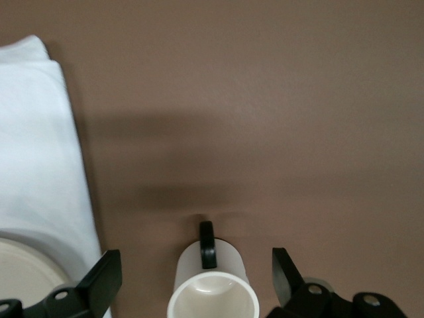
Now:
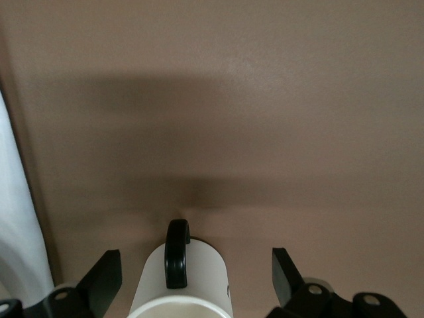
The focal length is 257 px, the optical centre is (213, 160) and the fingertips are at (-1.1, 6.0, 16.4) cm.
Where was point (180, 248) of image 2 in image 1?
[210, 239]
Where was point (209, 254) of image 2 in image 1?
[229, 249]
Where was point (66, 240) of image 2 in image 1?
[116, 244]
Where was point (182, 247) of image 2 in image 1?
[212, 239]
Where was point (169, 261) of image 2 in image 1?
[203, 249]
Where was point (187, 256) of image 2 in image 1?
[214, 249]
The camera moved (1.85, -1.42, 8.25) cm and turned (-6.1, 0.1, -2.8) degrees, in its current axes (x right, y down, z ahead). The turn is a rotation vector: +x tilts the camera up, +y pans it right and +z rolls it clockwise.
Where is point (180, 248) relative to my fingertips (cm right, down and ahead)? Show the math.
In image 1: (210, 239)
Lens distortion: small
With the camera's turn undone = (210, 239) rotated by (6.1, -0.1, 2.8) degrees = (207, 210)
Shift in y = 210 - 248 = -38 px
Pixels from centre = 210 - 160 = 50 px
Depth = (focal length * move down - pixels from centre * move ahead) / shift = (257 * (-1.42) - 50 * 8.25) / (-38) = (-364.94 - 412.5) / (-38) = -777.44 / (-38) = 20.5 cm
Right of the camera = (x - centre x) * depth / focal length = (180 - 213) * 20.5 / 257 = -2.6 cm
Down from the camera = (y - centre y) * depth / focal length = (248 - 160) * 20.5 / 257 = 7.0 cm
From the fingertips = (right, down, depth) - fingertips = (-2.6, 7.0, 20.5) - (-1.1, 6.0, 16.4) = (-1.5, 1.0, 4.1) cm
Between the fingers? no
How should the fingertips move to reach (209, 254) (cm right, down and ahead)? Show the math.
In image 1: (229, 249)
Lens distortion: small
With the camera's turn undone = (229, 249) rotated by (6.1, -0.1, 2.8) degrees = (224, 220)
Shift in y = 220 - 254 = -34 px
Pixels from centre = 220 - 160 = 60 px
Depth = (focal length * move down - pixels from centre * move ahead) / shift = (257 * (-1.42) - 60 * 8.25) / (-34) = (-364.94 - 495) / (-34) = -859.94 / (-34) = 25.3 cm
Right of the camera ≈ -0.5 cm
Down from the camera ≈ 9.4 cm
From the fingertips = (right, down, depth) - fingertips = (-0.5, 9.4, 25.3) - (-1.1, 6.0, 16.4) = (0.6, 3.4, 8.9) cm
Between the fingers? no
